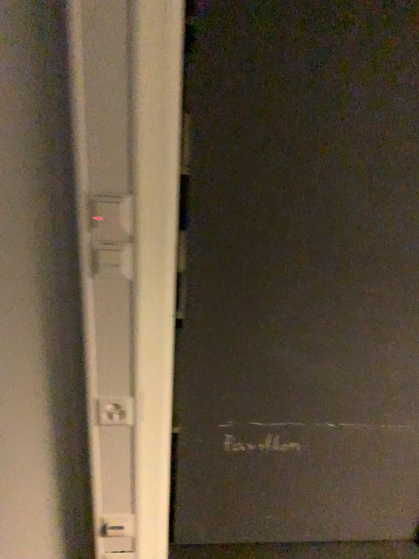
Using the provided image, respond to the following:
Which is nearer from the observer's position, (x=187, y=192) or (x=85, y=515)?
(x=187, y=192)

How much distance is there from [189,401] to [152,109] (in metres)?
0.82

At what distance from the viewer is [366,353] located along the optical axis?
4.40 ft

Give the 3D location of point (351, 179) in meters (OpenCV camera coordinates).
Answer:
(0.34, -0.23, 1.12)

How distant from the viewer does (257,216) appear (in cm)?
115

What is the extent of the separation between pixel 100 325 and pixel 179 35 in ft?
2.07

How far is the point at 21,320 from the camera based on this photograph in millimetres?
1135

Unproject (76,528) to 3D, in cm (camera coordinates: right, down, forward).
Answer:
(-40, 78, 142)

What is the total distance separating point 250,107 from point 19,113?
49cm

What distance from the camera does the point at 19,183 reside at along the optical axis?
101 cm

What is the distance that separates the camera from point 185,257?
117cm

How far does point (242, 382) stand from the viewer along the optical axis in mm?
1342

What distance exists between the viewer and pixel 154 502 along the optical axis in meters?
1.42

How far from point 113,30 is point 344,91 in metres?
0.52

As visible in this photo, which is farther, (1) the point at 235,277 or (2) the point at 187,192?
(1) the point at 235,277

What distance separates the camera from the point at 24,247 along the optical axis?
1.07 meters

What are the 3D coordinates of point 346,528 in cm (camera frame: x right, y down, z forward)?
(48, 89, 162)

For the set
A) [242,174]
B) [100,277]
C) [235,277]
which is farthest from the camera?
[235,277]

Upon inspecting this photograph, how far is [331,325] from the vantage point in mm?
1294

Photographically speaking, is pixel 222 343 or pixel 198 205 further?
pixel 222 343

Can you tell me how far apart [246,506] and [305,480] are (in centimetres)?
22

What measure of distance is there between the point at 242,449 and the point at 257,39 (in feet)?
3.73

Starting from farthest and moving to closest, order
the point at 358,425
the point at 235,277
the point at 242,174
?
the point at 358,425, the point at 235,277, the point at 242,174
